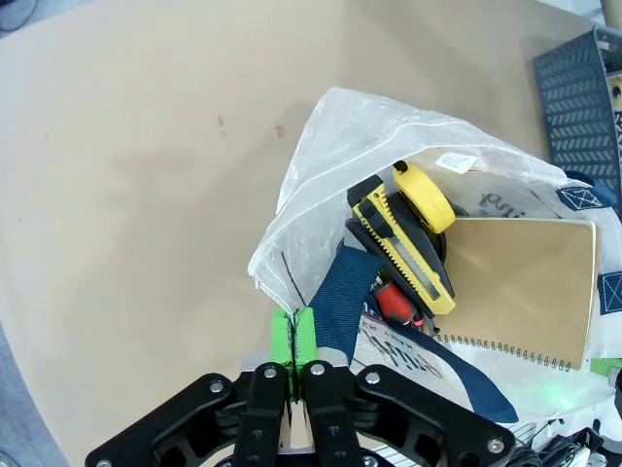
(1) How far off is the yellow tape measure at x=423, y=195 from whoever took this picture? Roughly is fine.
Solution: Estimated at 9 in.
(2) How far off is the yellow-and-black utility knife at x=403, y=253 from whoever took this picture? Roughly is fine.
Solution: Estimated at 10 in.
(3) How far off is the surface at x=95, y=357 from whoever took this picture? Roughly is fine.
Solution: Estimated at 13 in.
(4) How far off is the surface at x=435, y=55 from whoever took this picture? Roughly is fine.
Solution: Estimated at 14 in.
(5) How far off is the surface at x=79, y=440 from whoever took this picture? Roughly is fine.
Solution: Estimated at 13 in.
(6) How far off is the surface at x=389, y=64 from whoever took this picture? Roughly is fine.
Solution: Estimated at 13 in.
